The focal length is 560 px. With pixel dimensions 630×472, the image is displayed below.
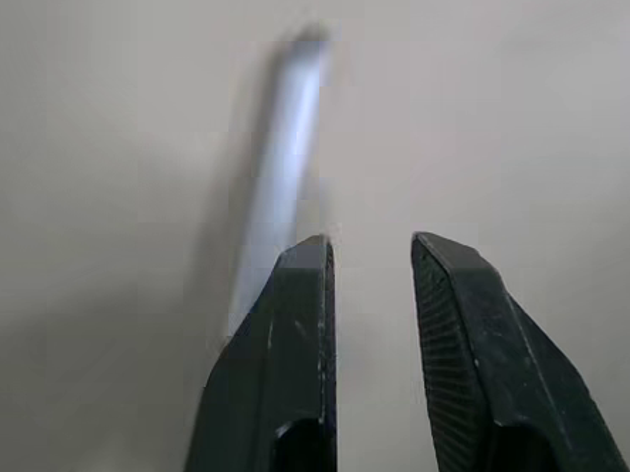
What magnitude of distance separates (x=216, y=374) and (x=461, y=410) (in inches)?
1.16

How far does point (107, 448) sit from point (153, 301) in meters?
0.032

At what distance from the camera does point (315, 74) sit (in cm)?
13.8

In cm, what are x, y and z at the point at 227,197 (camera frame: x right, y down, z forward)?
(-2.0, -0.9, 13.2)

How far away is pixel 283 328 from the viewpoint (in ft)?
0.233

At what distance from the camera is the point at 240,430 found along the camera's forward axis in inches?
2.40

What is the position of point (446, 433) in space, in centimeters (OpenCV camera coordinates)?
(1.7, 2.6, 7.5)

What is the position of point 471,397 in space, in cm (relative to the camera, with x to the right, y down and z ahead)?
(1.8, 1.8, 6.4)

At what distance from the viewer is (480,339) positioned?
2.69 inches

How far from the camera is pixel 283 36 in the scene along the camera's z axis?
0.452 ft

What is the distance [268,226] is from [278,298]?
5.8cm

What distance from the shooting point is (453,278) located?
0.252ft

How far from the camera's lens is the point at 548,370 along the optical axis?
0.066 m

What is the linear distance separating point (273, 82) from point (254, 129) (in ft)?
0.042

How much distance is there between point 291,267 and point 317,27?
8.1cm

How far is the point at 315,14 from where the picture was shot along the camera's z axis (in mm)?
140

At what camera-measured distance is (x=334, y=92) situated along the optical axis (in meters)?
0.139

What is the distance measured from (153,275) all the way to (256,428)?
0.074m
